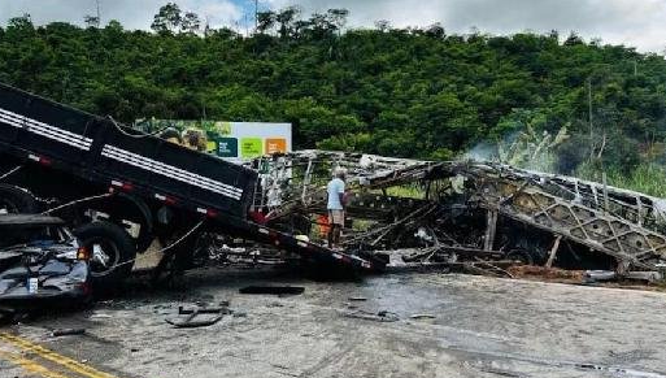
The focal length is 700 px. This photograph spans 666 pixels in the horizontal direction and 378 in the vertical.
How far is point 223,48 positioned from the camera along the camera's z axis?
6546 centimetres

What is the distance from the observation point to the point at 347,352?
7310 millimetres

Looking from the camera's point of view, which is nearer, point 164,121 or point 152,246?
point 152,246

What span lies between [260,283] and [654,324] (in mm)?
6856

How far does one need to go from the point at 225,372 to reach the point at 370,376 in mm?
1366

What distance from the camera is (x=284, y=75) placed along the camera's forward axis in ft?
195

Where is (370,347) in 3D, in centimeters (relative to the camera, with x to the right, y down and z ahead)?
(41, 173, 755)

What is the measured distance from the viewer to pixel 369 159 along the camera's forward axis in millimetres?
16651

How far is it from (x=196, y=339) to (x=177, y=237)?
451cm

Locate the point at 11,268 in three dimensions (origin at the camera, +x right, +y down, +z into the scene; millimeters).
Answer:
(-4224, 1040, 9206)

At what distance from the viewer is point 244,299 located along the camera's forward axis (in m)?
11.2

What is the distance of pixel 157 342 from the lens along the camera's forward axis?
7954mm

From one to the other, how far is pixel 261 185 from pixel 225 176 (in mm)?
4930

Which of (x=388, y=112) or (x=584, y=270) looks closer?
(x=584, y=270)

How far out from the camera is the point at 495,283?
13.4 m

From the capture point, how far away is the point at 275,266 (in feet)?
51.1

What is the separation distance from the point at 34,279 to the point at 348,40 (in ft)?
203

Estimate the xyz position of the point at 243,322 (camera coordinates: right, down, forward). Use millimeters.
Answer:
(-1177, 1758, 9147)

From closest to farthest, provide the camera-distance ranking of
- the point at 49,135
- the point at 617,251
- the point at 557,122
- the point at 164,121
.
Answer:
the point at 49,135, the point at 617,251, the point at 164,121, the point at 557,122

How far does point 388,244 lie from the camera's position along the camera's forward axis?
57.4ft

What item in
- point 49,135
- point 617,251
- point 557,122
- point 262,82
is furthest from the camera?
point 262,82

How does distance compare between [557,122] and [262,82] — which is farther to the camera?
[262,82]

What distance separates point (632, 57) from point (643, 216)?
186 ft
